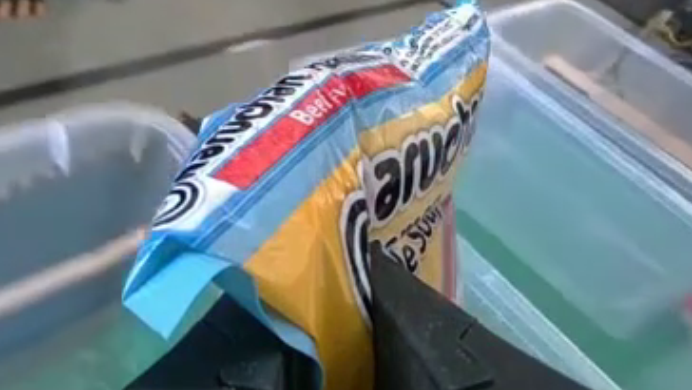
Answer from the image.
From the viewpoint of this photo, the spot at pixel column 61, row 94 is 1.69 m away.
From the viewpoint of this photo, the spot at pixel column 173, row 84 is 1.89 m away.
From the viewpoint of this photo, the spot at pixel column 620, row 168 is 0.42 m away.
